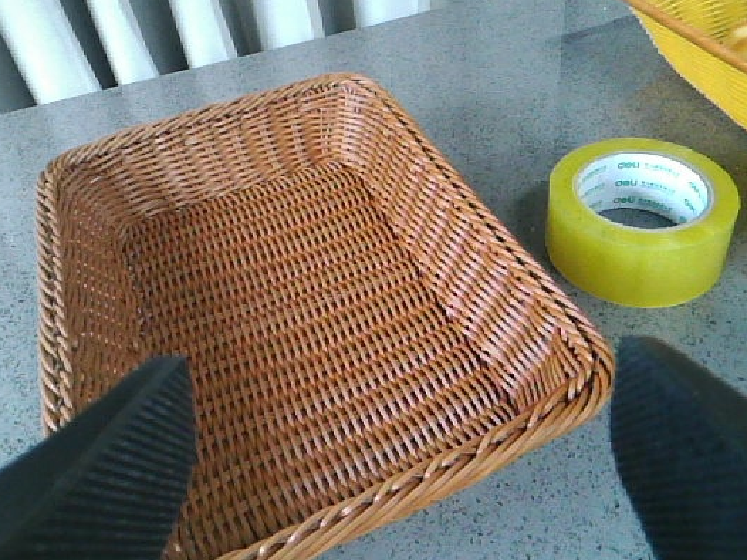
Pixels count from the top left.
<question>What's the tape's width?</question>
<answer>Approx. 103 mm.</answer>
<question>Where along the depth axis is the brown wicker basket at (284, 238), counting from the camera?</question>
<answer>Approx. 474 mm.</answer>
<question>Can you tell how far the yellow basket at (689, 3) is from the camera?</question>
<answer>Approx. 644 mm.</answer>
